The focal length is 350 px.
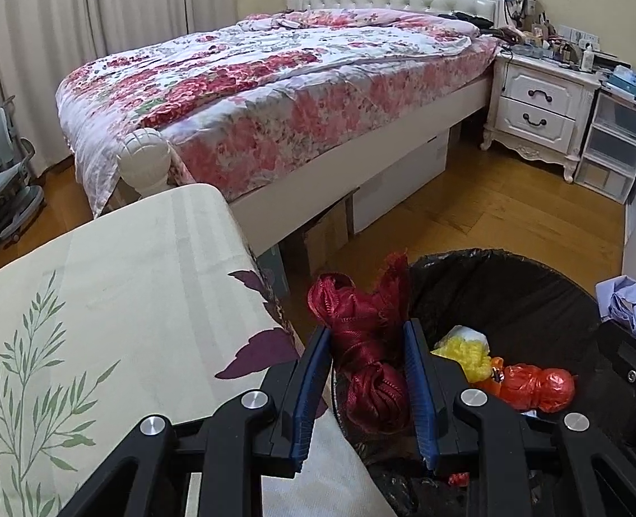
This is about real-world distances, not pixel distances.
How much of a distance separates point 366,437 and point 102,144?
62.8cm

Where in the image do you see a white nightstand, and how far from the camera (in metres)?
(546, 107), 1.253 metres

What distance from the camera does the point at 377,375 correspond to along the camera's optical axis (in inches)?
4.17

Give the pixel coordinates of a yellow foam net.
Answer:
[465, 349]

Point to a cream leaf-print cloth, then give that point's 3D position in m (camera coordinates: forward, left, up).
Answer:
[82, 321], at (0.213, 0.181, -0.047)

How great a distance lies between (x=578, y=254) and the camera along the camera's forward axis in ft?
3.392

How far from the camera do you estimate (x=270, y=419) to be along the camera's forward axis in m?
0.075

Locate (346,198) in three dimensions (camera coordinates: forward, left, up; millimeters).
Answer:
(1075, -89, 188)

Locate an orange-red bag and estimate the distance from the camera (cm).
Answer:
(535, 385), 25.6 cm

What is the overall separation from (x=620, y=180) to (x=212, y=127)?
179.1 centimetres

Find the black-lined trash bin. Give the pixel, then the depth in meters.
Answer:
[507, 287], 0.320 meters

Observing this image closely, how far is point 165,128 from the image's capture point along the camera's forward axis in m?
0.541

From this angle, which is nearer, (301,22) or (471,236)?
(471,236)

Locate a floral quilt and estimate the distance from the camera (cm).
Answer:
(272, 96), 64.8 cm

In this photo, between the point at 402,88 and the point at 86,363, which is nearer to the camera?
the point at 86,363

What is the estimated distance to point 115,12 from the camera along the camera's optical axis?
1815 mm

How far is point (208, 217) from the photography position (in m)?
0.294

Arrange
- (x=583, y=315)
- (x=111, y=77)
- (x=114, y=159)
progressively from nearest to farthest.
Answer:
1. (x=583, y=315)
2. (x=114, y=159)
3. (x=111, y=77)

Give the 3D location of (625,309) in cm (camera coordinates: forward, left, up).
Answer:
(11.4, -14.4, -2.6)

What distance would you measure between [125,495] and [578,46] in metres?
2.185

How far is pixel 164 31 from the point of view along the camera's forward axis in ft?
7.255

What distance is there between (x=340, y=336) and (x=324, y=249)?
3.235ft

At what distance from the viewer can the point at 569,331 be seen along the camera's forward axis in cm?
26.9
